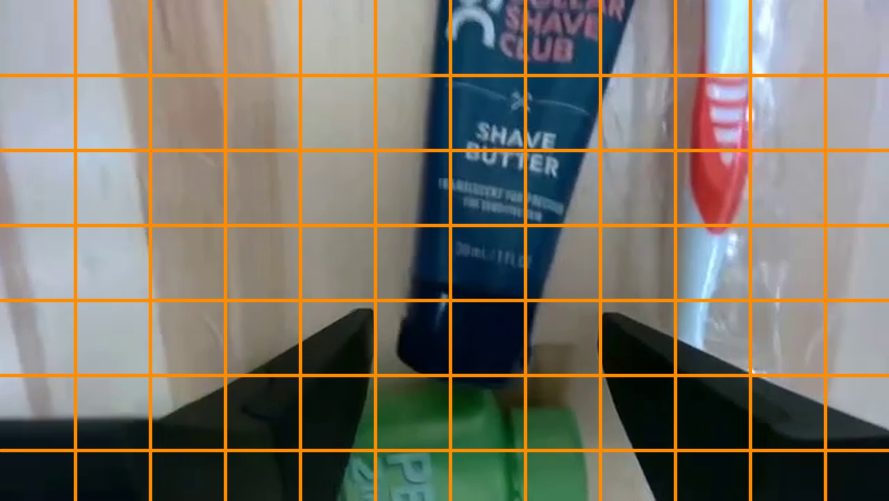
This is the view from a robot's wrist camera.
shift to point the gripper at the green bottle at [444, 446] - Left: 1.1 centimetres, down: 2.0 centimetres.
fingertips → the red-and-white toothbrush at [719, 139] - 6.5 centimetres.
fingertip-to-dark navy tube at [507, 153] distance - 4.2 centimetres.
